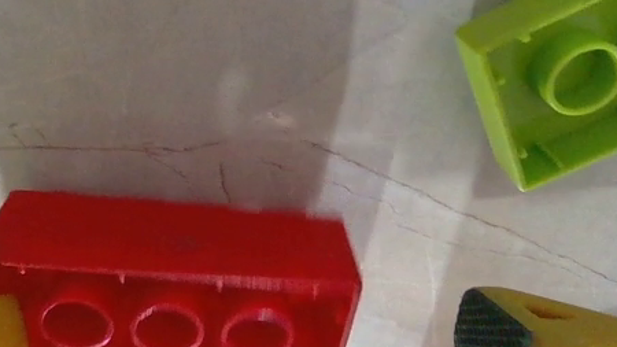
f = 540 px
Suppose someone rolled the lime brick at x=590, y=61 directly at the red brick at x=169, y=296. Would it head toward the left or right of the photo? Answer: Left
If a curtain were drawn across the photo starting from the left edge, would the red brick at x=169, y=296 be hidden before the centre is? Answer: Yes
